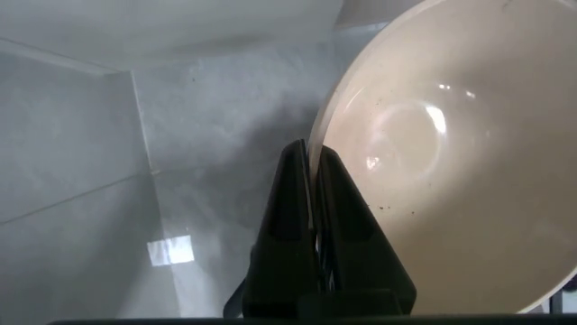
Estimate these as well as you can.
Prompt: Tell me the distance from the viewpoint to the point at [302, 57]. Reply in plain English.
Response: The depth of the point at [302, 57] is 26.0 in.

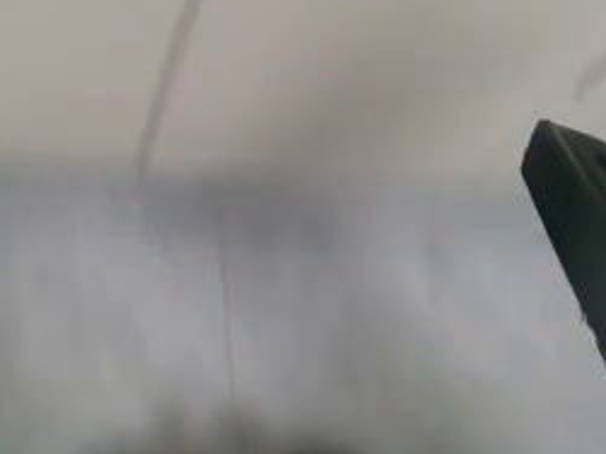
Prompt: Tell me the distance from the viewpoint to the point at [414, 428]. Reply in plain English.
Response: The depth of the point at [414, 428] is 39.0 in.

